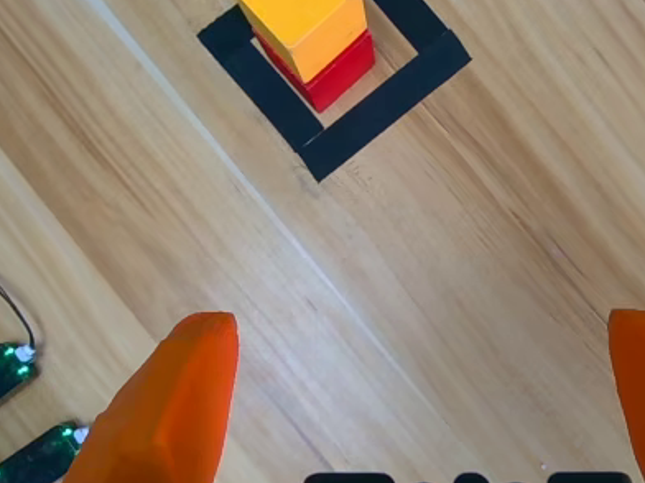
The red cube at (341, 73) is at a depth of 31.9 centimeters.
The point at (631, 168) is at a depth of 32.0 centimeters.
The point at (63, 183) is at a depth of 36.1 centimeters.
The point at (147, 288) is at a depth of 35.0 centimeters.
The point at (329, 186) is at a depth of 34.1 centimeters.
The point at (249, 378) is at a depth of 33.9 centimeters.
